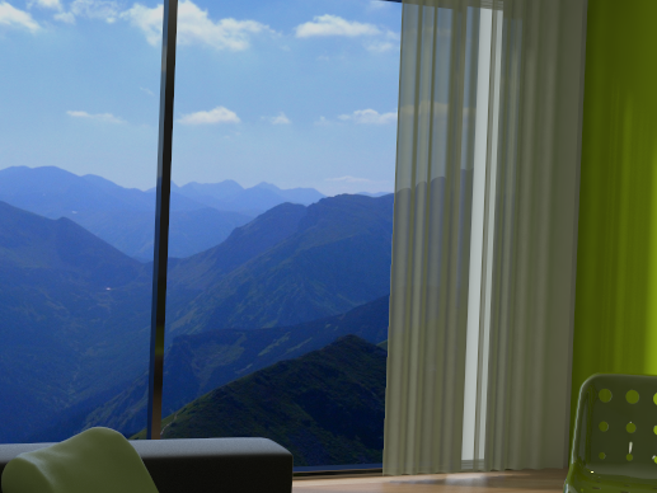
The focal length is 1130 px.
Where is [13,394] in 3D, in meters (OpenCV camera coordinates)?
(-3.06, 1.44, 11.00)

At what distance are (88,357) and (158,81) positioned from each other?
2848 millimetres

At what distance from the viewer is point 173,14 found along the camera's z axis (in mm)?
5218

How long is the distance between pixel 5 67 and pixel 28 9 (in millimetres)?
616

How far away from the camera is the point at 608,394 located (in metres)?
5.70

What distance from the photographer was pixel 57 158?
36.4 feet

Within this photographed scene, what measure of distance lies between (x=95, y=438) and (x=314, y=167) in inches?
353

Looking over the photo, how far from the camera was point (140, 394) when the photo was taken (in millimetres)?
11412

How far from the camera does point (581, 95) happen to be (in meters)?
5.99

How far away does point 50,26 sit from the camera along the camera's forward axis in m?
11.0

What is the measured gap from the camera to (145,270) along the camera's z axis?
1140 centimetres

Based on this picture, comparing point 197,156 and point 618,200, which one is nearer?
point 618,200

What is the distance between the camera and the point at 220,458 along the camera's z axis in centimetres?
290

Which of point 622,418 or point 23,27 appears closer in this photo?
point 622,418

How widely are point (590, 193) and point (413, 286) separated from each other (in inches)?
44.5

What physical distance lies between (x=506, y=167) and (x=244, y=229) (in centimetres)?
609

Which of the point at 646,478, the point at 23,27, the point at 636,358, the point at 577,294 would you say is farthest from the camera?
the point at 23,27

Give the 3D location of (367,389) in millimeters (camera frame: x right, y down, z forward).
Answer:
(405, 1467, 11564)

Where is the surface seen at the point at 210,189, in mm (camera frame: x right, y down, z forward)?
(-1203, -577, 11509)

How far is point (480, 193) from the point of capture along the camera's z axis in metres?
5.63

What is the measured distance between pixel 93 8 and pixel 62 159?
1.53m

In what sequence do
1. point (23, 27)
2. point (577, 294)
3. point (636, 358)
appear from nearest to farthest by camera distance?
point (636, 358) → point (577, 294) → point (23, 27)

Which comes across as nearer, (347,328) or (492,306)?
(492,306)
